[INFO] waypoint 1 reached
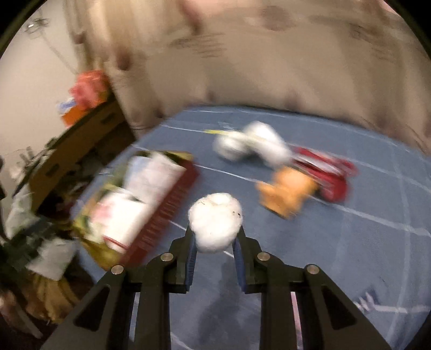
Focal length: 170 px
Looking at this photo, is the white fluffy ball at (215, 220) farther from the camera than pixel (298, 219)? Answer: nope
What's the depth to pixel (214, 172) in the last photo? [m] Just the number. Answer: 0.31
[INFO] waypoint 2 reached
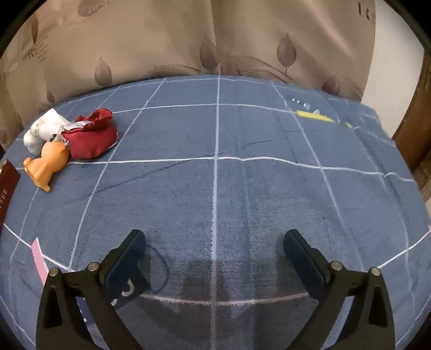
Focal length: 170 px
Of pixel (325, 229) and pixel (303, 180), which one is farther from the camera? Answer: pixel (303, 180)
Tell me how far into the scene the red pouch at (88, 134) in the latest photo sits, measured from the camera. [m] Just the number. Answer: 0.15
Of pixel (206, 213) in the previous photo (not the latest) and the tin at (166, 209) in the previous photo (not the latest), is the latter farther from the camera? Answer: yep
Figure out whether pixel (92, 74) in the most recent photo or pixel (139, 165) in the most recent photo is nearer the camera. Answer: pixel (139, 165) in the most recent photo
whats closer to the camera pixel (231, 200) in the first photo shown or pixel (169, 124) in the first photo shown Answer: pixel (231, 200) in the first photo shown
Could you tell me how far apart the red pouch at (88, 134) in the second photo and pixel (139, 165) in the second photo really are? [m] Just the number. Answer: 0.08
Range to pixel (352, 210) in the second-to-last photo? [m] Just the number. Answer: 0.17
